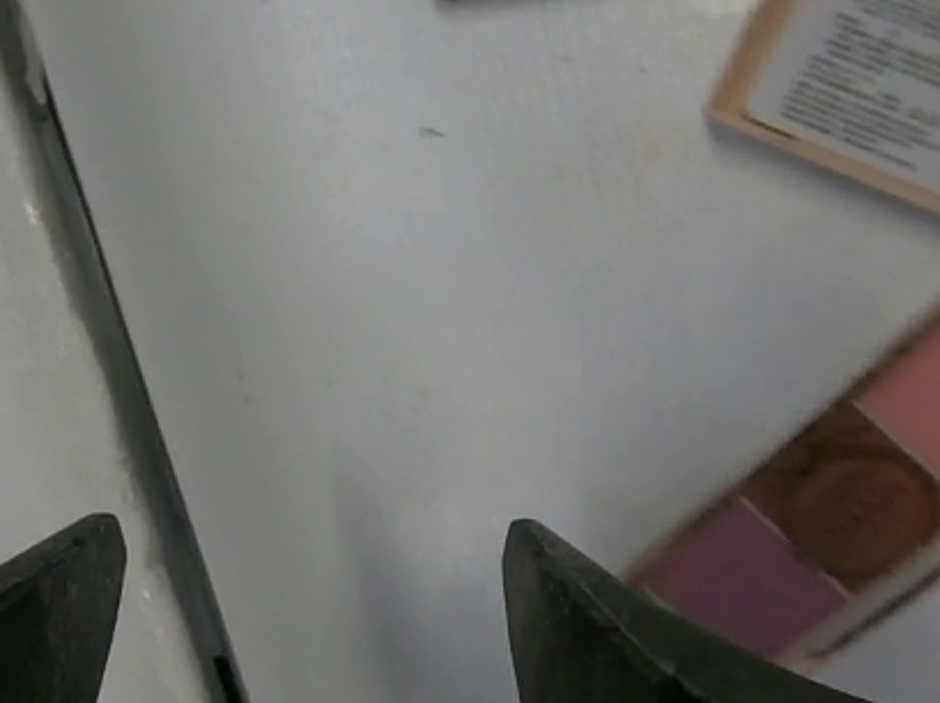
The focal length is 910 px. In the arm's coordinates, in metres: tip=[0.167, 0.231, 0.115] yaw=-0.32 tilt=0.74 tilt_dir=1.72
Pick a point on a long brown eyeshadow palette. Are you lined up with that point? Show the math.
Long brown eyeshadow palette: at (934, 453)
Going straight down, the gripper lands at: (470, 417)
Error right in the image ≈ 0.106 m
Error up in the image ≈ 0.002 m
Image right, in the arm's axes = (cos(yaw), sin(yaw)) = (cos(-0.32), sin(-0.32)) = (0.949, -0.315)
Image up, in the arm's axes = (-sin(yaw), cos(yaw)) = (0.315, 0.949)
Move = error right * image right + error up * image up = 0.106 * (0.949, -0.315) + 0.002 * (0.315, 0.949) = (0.101, -0.031) m
New position = tip + move = (0.167, 0.231) + (0.101, -0.031) = (0.268, 0.200) m
Length of the move = sqrt(0.101^2 + (-0.031)^2) = 0.106 m
Lined up (within 0.02 m)? 0.106 >= 0.02, so no
